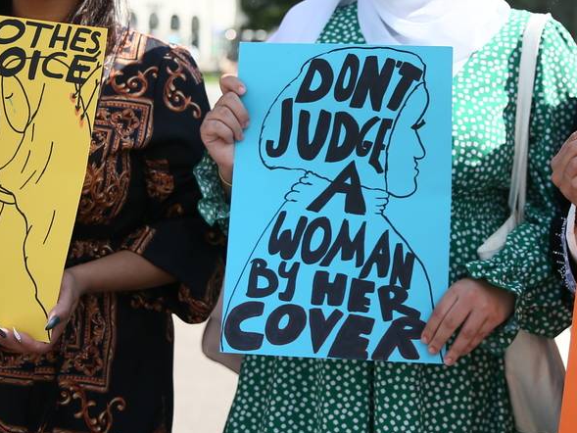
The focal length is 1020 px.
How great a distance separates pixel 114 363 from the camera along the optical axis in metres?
2.29

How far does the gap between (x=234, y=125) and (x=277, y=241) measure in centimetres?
25

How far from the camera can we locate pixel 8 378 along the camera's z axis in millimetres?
2277

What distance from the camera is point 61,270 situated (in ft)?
6.80

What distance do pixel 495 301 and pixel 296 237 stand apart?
16.4 inches

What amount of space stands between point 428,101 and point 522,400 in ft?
2.22

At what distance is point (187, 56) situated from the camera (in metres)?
2.35

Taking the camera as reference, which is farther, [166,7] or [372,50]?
[166,7]

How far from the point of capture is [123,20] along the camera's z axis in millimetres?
2404

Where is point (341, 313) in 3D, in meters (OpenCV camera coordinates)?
(0.11, 0.19, 2.04)

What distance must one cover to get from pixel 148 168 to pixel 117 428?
1.84 ft

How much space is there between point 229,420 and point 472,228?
68 cm

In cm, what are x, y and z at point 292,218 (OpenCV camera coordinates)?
(1, 0, 208)

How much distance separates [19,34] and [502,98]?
1.02 meters

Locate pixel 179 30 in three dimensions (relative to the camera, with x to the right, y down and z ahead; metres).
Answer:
(-7.10, -12.17, 67.65)

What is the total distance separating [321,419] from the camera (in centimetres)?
215

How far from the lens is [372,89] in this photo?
2.06m

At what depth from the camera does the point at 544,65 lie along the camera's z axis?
2138 mm

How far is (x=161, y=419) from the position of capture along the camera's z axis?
93.0 inches
